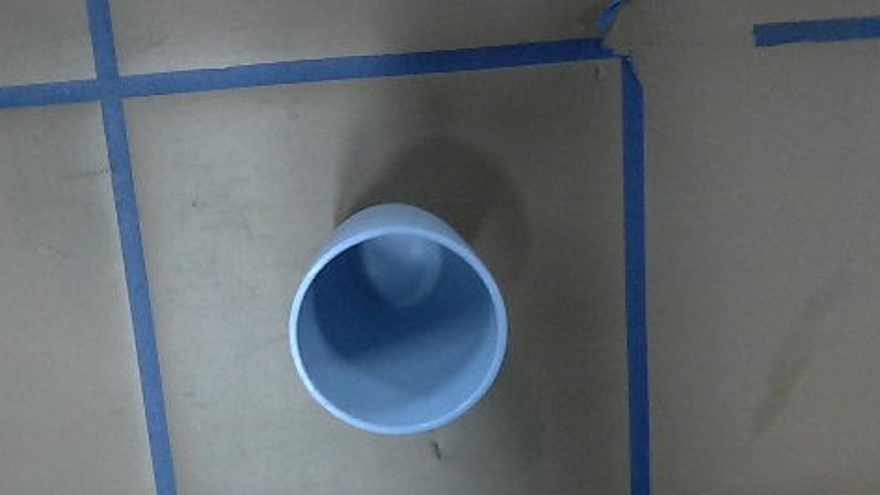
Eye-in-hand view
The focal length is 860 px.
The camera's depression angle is 74°.
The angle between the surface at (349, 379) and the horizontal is 86°.
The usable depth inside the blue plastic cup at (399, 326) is 100 mm.
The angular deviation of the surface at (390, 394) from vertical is 5°.
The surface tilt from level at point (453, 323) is 82°.
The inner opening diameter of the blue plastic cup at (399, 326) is 73 mm.
